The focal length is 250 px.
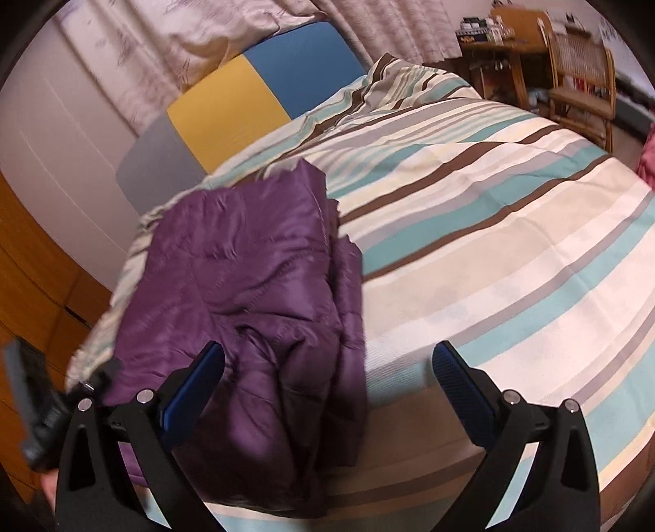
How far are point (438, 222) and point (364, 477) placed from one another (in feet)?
0.654

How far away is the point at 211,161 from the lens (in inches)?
32.32

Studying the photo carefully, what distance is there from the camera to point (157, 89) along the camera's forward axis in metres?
0.704

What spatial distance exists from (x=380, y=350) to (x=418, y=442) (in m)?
0.067

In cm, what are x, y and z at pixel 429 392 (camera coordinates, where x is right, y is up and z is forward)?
(6.0, -7.0, 12.7)

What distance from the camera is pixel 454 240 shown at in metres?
0.181

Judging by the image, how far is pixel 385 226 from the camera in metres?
0.224

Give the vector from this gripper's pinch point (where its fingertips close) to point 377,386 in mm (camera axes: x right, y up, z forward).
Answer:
(30, -34, 15)

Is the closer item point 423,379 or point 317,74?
point 423,379

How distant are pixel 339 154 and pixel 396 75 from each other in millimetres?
591

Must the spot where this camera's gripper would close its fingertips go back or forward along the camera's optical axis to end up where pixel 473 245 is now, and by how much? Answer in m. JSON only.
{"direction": "forward", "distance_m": 0.041}

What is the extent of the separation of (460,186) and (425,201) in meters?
0.040

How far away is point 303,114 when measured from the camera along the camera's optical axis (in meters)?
0.807

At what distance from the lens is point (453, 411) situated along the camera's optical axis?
0.372ft

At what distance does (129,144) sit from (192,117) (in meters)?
0.529

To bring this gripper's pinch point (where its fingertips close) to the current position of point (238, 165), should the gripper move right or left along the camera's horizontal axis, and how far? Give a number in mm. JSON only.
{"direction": "left", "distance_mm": 318}

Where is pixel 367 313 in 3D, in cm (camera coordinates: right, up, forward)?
(2.9, -2.9, 18.1)

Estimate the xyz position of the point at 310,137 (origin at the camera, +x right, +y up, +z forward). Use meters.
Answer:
(-0.057, 0.461, 0.762)

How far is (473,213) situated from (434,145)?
0.413ft

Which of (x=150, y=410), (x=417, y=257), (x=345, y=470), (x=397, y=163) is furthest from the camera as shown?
(x=397, y=163)

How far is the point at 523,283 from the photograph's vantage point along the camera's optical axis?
0.133 metres

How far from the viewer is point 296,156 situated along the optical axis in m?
0.357

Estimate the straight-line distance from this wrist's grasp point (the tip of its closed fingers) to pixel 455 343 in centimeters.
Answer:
7.9

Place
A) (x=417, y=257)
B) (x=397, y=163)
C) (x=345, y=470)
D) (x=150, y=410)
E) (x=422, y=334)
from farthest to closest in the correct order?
1. (x=397, y=163)
2. (x=417, y=257)
3. (x=422, y=334)
4. (x=345, y=470)
5. (x=150, y=410)

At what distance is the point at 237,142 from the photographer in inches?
31.93

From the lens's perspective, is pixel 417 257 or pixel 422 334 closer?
pixel 422 334
